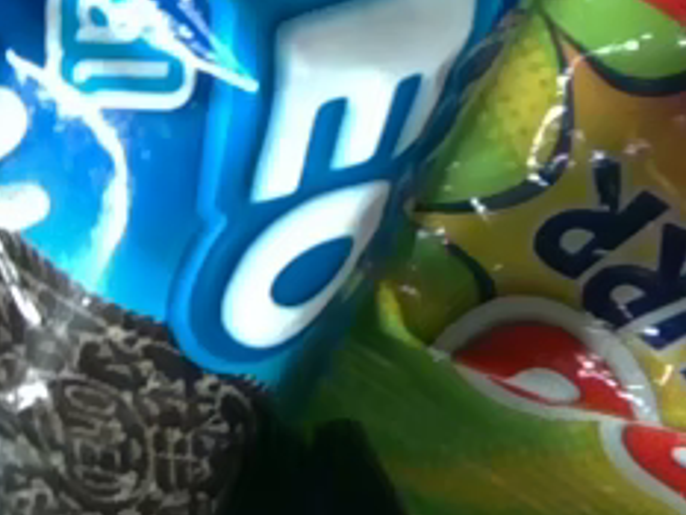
Tell me how far into the scene pixel (45, 437) sits, measured from the camera.
Roughly 7.8 cm.

Tell me how far into the scene pixel (113, 475) sits, measured from the camera.
Roughly 8.1 cm.

Tell me how far into the scene pixel (675, 122) sits, measured from the camera.
Roughly 7.8 cm.

Tell me how far into the scene pixel (605, 110) sits, measured from the camera.
Roughly 7.9 cm.

Tell me how far into the scene pixel (251, 101) sits, measured from the camera.
Roughly 6.0 cm.

Tell me how far into the scene pixel (178, 163) sits, measured from the camera.
Roughly 6.2 cm.

